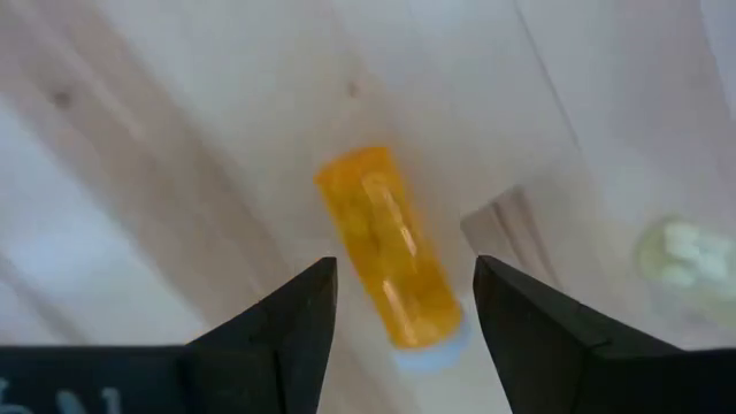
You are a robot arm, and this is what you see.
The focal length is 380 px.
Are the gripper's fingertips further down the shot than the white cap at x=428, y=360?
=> No
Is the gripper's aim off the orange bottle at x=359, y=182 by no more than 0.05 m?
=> Yes
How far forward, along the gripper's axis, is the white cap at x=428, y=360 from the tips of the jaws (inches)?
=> 0.6 in
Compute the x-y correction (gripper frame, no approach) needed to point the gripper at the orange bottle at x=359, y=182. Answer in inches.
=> 0.6 in to the left; 1.0 in up
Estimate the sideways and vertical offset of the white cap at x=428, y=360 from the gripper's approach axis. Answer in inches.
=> 0.4 in to the right; 1.8 in down
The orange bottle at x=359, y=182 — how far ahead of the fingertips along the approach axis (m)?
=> 0.006 m
